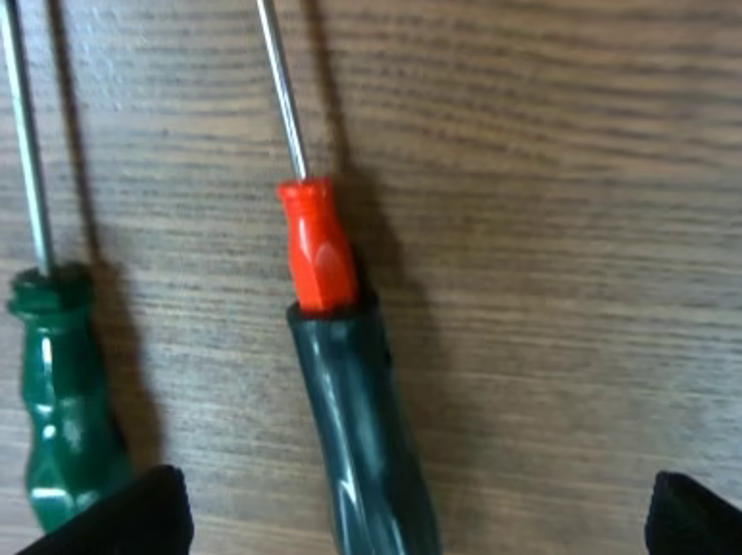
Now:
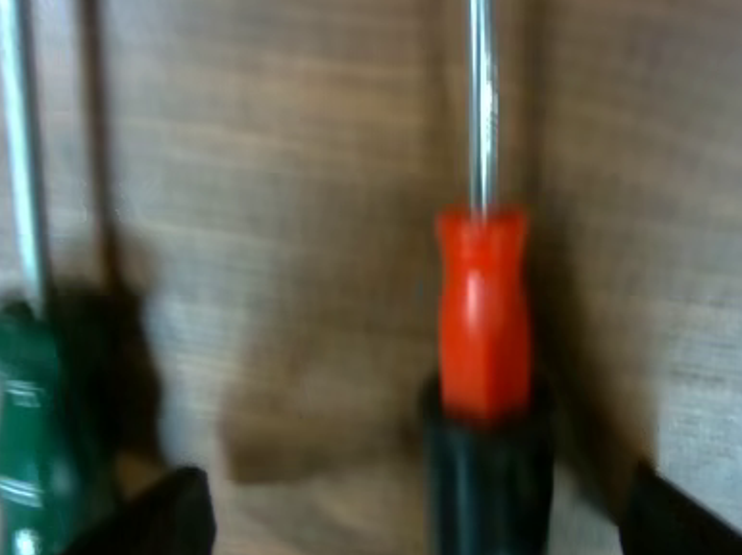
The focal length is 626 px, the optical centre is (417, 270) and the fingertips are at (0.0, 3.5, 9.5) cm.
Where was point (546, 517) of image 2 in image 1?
[388, 375]
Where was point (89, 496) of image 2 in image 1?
[90, 405]
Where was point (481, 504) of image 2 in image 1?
[336, 375]
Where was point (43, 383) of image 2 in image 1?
[52, 323]
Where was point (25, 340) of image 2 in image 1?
[38, 294]
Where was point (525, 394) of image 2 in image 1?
[351, 293]
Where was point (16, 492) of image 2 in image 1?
[41, 403]
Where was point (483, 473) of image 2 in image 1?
[333, 349]
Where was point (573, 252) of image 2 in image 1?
[383, 206]
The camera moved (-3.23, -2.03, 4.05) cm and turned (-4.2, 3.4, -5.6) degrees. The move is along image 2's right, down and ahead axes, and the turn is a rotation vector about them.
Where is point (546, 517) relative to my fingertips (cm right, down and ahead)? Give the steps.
Same point in image 1: (388, 375)
Lens distortion: small
Without the rotation = (388, 375) rotated by (4.2, -3.4, 5.6) degrees = (343, 324)
Shift in x = 343 − 546 = -203 px
Pixels from centre = 343 − 417 = -74 px
Depth = (focal length × move right − pixels from centre × move ahead) ÷ shift = (626 × (-3.23) − (-74) × 4.05) ÷ (-203) = (-2021.98 − (-299.7)) ÷ (-203) = -1722.28 ÷ (-203) = 8.5 cm
Right of the camera = (x − centre x) × depth ÷ focal length = (546 − 417) × 8.5 ÷ 626 = 1.8 cm
Down from the camera = (y − centre y) × depth ÷ focal length = (517 − 270) × 8.5 ÷ 626 = 3.4 cm
From the fingertips = (right, down, depth) − fingertips = (1.8, 3.4, 8.5) − (0.0, 3.5, 9.5) = (1.8, -0.1, -1.0) cm
Would closing now pinch that exact spot? yes
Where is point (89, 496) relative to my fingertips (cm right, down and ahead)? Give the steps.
Same point in image 1: (90, 405)
Lens distortion: small
Without the rotation = (90, 405) rotated by (4.2, -3.4, 5.6) degrees = (35, 327)
Shift in y = 327 − 496 = -169 px
Pixels from centre = 327 − 270 = 57 px
Depth = (focal length × move down − pixels from centre × move ahead) ÷ shift = (626 × (-2.03) − 57 × 4.05) ÷ (-169) = (-1270.78 − 230.85) ÷ (-169) = -1501.63 ÷ (-169) = 8.9 cm
Right of the camera = (x − centre x) × depth ÷ focal length = (89 − 417) × 8.9 ÷ 626 = -4.7 cm
Down from the camera = (y − centre y) × depth ÷ focal length = (496 − 270) × 8.9 ÷ 626 = 3.2 cm
From the fingertips = (right, down, depth) − fingertips = (-4.7, 3.2, 8.9) − (0.0, 3.5, 9.5) = (-4.7, -0.3, -0.6) cm
Would closing now pinch that exact spot? maybe
